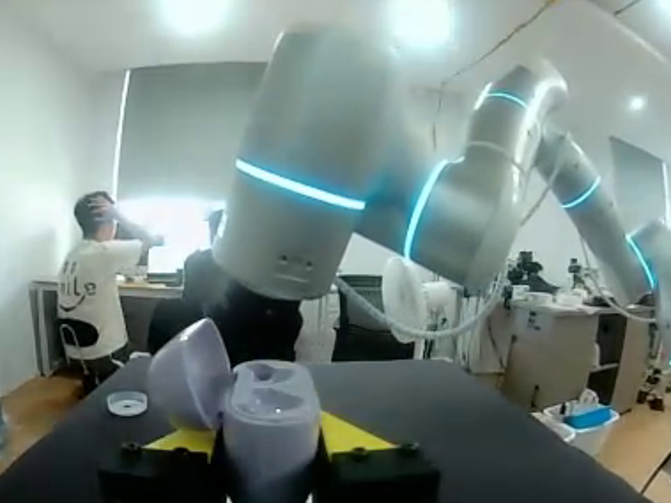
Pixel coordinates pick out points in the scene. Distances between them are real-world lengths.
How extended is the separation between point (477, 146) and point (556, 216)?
3.45m

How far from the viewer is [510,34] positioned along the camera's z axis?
2080mm

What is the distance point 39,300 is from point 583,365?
3.24 meters

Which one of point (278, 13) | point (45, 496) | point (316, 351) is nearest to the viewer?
point (45, 496)

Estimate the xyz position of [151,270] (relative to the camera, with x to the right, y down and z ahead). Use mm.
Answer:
(-1299, 123, 2415)

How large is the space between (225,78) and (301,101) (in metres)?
2.96

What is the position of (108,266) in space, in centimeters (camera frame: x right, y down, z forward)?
(-104.9, 6.0, 150.8)

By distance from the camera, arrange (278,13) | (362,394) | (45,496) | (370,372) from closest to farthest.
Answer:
(45,496)
(362,394)
(370,372)
(278,13)

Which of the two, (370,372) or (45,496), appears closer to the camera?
(45,496)

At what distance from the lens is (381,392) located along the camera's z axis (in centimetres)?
59.7

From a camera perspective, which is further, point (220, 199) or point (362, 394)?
point (220, 199)

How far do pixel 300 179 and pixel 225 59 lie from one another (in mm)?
2989

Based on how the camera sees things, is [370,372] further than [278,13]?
No

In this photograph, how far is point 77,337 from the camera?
1.38m

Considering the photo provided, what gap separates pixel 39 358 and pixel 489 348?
9.760 feet

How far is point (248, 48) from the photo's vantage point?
99.23 inches

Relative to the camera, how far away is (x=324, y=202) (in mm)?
232

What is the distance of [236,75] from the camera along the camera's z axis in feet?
8.98

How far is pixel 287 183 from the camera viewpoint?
22.4cm

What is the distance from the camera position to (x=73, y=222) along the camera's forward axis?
7.836 feet

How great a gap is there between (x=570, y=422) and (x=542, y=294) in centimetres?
80.8

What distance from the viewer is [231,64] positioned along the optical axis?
8.963 ft

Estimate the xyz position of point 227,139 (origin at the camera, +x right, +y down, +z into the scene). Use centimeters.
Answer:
(-81.5, -88.9, 273.0)
